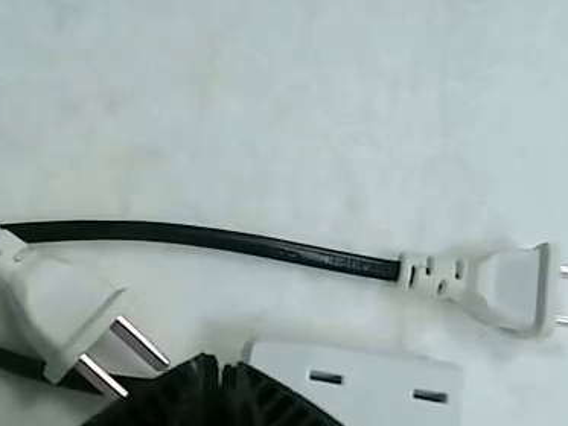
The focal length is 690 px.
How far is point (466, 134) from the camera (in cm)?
19.2
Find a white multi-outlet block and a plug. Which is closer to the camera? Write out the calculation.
White multi-outlet block: pixel (398, 402), depth ≈ 14.8 cm
Plug: pixel (506, 288), depth ≈ 17.1 cm
Comparison: 14.8 < 17.1
Closer to the camera: white multi-outlet block
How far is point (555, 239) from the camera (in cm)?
19.0
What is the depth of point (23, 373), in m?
0.150
